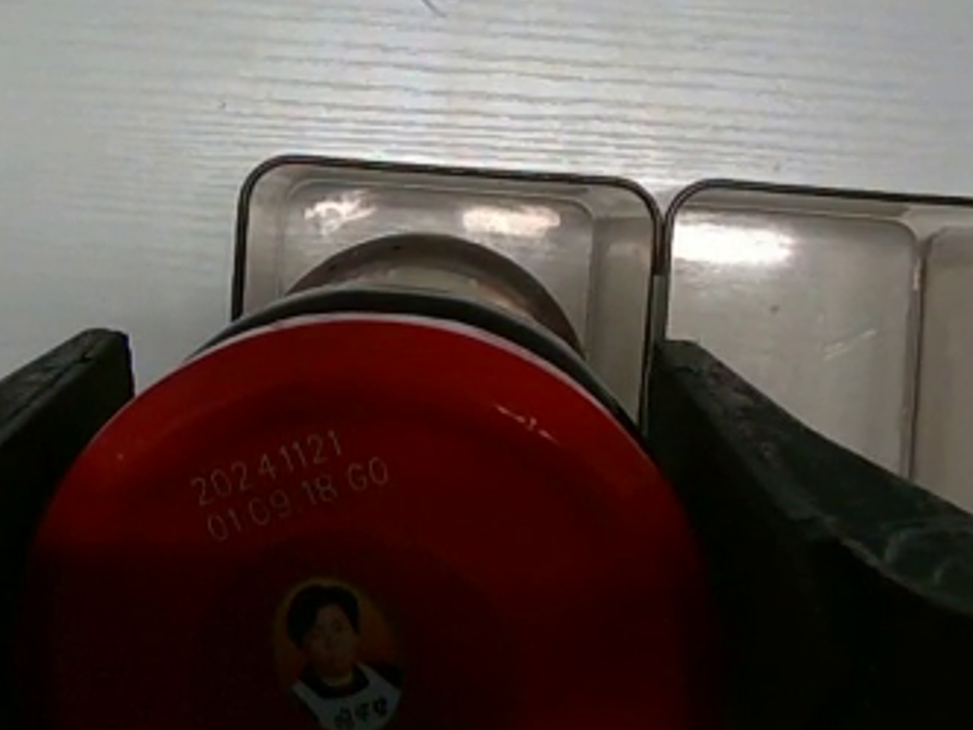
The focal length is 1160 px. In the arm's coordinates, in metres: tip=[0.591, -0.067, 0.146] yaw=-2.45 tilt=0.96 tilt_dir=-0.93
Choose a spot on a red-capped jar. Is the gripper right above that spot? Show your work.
Red-capped jar: at (370, 614)
Where the gripper would land: (387, 360)
Gap right in the image ≈ -0.002 m
Gap up in the image ≈ -0.019 m
Image right, in the arm's axes = (cos(yaw), sin(yaw)) = (cos(-2.45), sin(-2.45)) = (-0.770, -0.638)
Image up, in the arm's axes = (-sin(yaw), cos(yaw)) = (0.638, -0.770)
Move = gap right * image right + gap up * image up = -0.002 * (-0.770, -0.638) + (-0.019) * (0.638, -0.770) = (-0.011, 0.016) m
Goal = tip + move = (0.591, -0.067) + (-0.011, 0.016) = (0.580, -0.051) m
Distance to move = sqrt((-0.011)^2 + 0.016^2) = 0.019 m
Lined up (within 0.02 m)? 0.019 < 0.02, so yes
